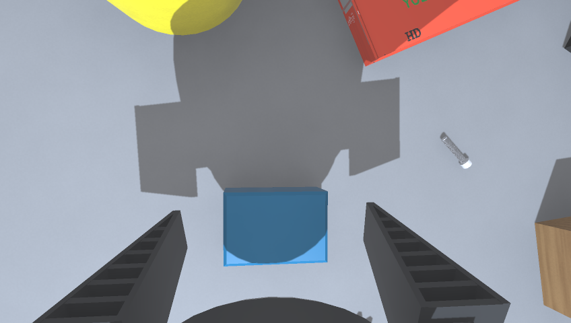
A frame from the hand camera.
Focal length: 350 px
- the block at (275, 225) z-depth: 13 centimeters.
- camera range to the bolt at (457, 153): 16 centimeters.
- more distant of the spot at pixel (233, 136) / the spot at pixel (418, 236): The spot at pixel (233, 136).
